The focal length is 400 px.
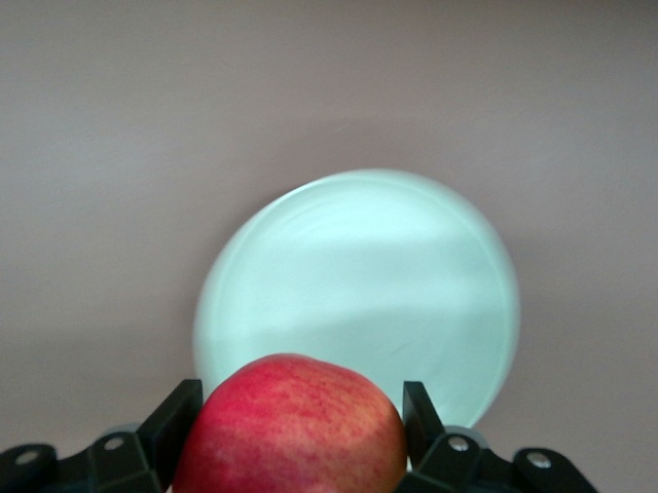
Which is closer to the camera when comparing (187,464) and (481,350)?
(187,464)

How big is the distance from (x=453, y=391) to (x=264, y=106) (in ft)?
0.847

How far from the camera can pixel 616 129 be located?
321mm

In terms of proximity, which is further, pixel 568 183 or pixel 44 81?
pixel 568 183

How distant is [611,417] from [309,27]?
40.8cm

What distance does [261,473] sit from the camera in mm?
106

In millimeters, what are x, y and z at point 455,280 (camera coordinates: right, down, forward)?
(95, 25, 305)

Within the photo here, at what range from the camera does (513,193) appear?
1.030ft

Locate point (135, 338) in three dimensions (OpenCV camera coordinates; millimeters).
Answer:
(-141, 65, 284)

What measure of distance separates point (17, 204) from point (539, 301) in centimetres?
39.4

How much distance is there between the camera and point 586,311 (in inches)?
13.13

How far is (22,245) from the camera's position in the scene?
267 mm

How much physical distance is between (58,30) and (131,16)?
0.047 m

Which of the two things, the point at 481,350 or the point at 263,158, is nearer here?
the point at 263,158

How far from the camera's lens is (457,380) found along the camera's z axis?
310 mm

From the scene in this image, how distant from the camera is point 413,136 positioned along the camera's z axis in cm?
29.8

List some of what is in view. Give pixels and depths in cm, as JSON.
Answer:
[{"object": "red fruit", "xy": [293, 423], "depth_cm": 11.4}]

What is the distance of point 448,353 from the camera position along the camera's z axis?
1.022 feet
